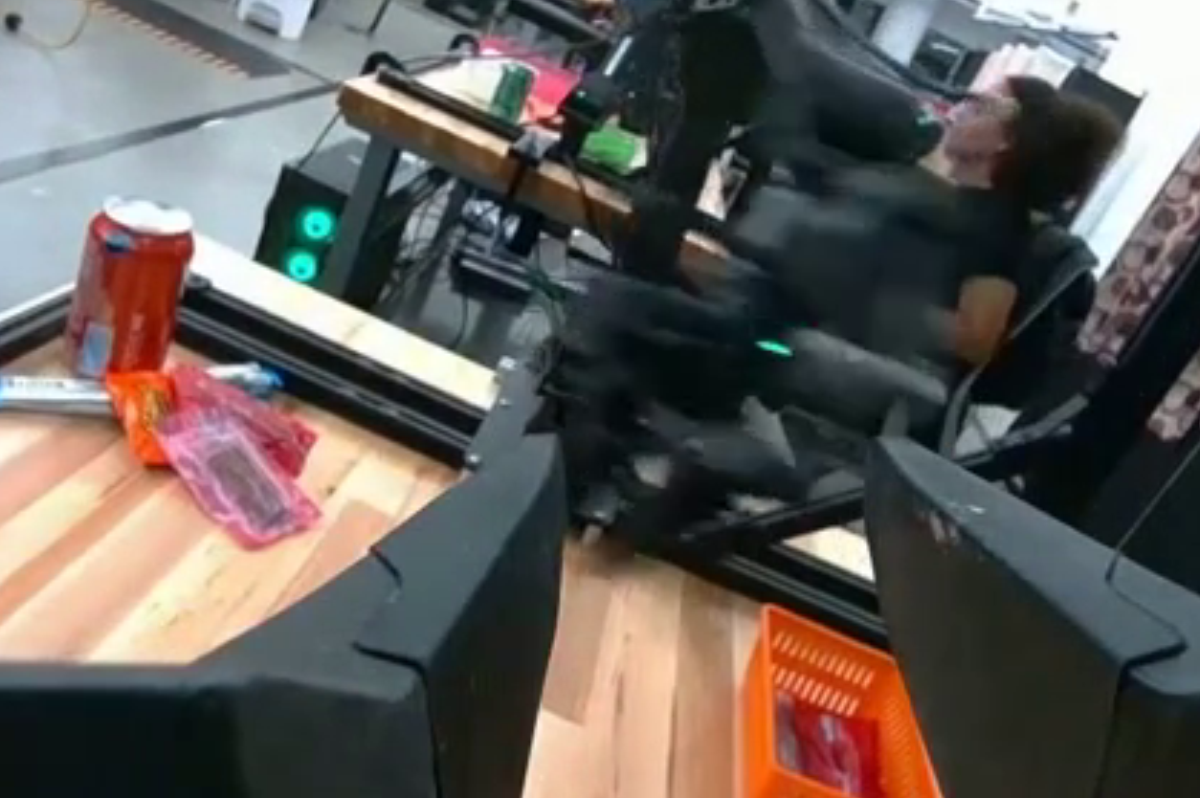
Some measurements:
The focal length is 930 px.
Operator: Turning the photo upside down by flipping it top to bottom, on which side would the pink-red candy packet at (242, 489) appear, right or left? Return JSON.
Robot: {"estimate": "left"}
Operator: To set a cup down right next to the pink-red candy packet at (242, 489), which side of the image should it go on, right or left? Return JSON.
Robot: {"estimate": "left"}
